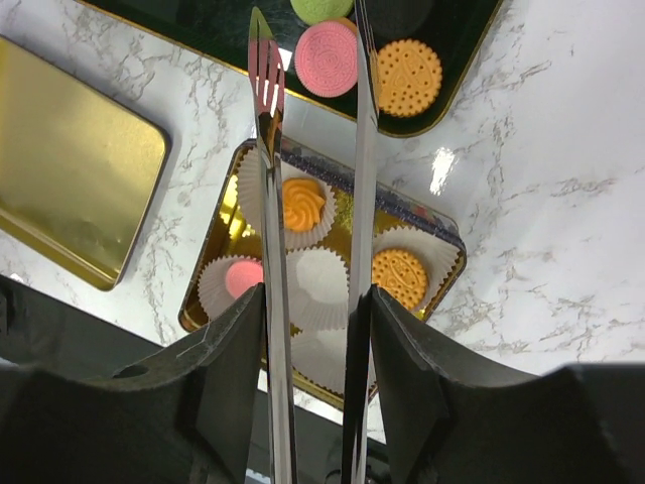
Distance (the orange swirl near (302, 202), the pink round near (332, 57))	0.100m
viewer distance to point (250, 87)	0.295m
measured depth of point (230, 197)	0.285m
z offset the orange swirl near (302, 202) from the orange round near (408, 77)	0.039m
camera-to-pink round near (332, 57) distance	0.250m
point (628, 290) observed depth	0.292m
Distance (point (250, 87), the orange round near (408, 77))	0.117m
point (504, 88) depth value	0.260m
